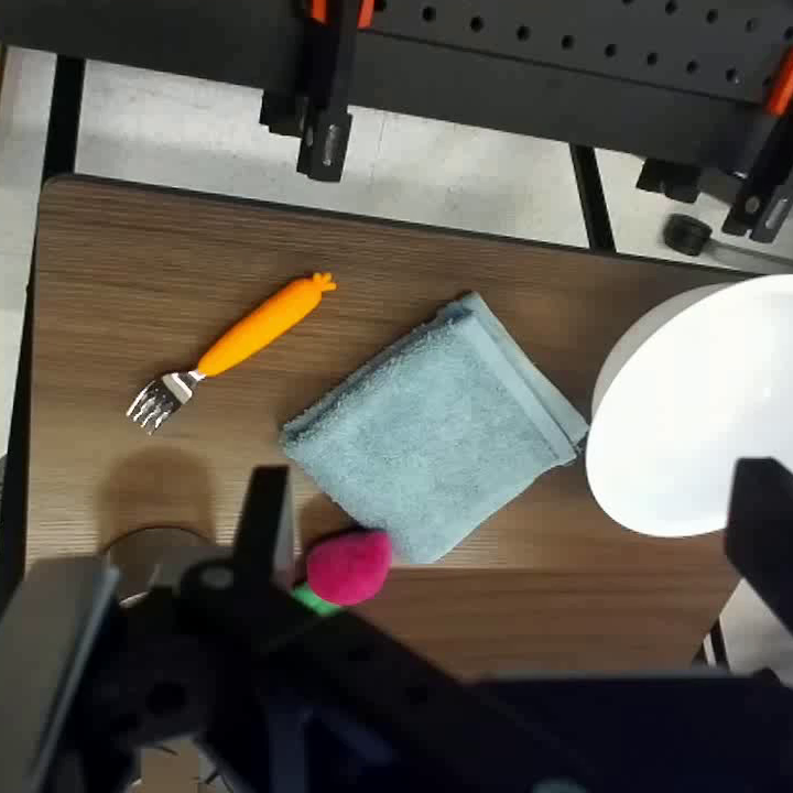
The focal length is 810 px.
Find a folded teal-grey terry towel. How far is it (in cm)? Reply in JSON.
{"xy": [436, 433], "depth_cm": 56.7}
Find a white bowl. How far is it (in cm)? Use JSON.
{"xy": [727, 409], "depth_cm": 61.1}
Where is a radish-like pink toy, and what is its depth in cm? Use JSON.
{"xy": [348, 568], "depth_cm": 59.7}
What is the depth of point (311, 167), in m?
0.393
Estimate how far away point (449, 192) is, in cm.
121.7
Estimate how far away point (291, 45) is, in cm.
41.3
